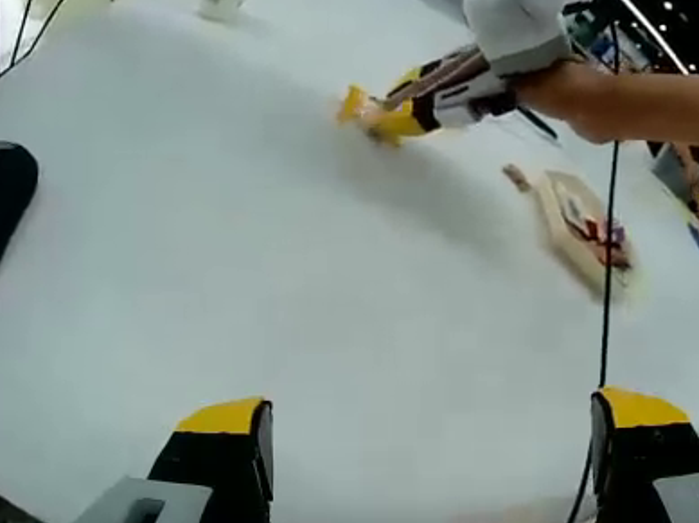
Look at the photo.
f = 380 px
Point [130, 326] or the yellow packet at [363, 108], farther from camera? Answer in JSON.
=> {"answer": "yellow packet at [363, 108]"}
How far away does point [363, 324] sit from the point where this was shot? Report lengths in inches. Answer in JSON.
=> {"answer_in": 9.5}
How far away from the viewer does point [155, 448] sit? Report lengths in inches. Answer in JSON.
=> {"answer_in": 5.8}
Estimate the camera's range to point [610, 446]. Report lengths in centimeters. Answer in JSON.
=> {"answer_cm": 7.1}
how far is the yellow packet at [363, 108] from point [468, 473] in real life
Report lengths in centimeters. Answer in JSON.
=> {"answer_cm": 32.1}
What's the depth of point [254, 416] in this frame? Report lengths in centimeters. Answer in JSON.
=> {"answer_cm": 10.0}
